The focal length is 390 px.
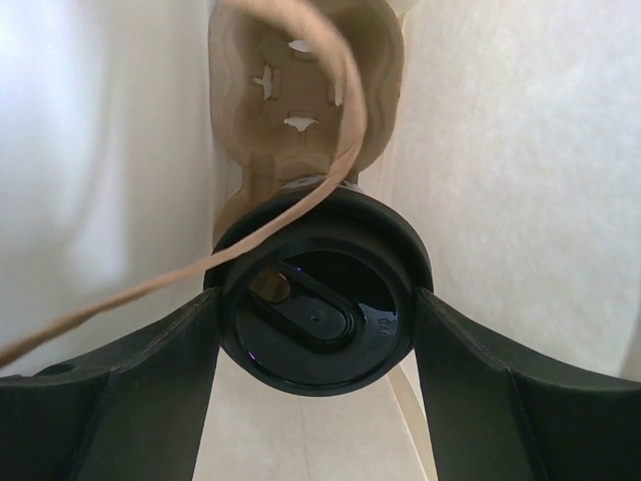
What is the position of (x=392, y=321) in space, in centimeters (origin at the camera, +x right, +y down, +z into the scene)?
(2.5, 2.7, 13.9)

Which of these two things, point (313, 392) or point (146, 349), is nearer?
point (146, 349)

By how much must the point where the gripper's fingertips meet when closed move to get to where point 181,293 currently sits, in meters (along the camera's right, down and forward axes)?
(-0.076, 0.008, 0.070)

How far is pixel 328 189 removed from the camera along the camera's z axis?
0.142m

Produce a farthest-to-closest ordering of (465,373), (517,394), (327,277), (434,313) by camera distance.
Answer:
1. (327,277)
2. (434,313)
3. (465,373)
4. (517,394)

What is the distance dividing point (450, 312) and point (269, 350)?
6.8 cm

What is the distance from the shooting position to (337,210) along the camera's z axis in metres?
0.141

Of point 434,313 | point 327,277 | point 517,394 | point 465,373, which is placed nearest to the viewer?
point 517,394

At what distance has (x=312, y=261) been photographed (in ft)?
0.449

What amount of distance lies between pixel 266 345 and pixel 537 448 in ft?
0.327

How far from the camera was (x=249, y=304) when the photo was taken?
0.460 ft

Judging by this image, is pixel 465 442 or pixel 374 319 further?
pixel 374 319

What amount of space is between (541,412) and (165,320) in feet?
0.292

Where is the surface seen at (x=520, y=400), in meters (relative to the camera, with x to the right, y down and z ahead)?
(0.034, 0.026, 0.066)

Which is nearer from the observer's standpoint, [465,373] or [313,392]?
[465,373]

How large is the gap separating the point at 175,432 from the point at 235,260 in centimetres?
5.8

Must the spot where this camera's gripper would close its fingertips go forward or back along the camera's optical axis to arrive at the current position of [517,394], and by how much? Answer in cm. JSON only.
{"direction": "back", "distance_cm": 8.3}

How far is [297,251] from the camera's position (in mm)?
130

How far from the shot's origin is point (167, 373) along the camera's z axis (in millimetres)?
92

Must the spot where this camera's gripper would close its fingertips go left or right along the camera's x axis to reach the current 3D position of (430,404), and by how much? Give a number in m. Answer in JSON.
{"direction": "right", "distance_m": 0.035}

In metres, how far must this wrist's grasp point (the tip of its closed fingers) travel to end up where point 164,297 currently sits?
0.112

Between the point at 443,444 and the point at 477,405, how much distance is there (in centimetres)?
3.2

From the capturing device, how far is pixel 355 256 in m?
0.131

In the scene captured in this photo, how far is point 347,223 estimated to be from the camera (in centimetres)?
13.8

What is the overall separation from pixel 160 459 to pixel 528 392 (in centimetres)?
7.9

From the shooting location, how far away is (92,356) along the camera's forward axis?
8.4 cm

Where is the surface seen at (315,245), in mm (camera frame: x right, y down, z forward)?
(-2, 0, 129)
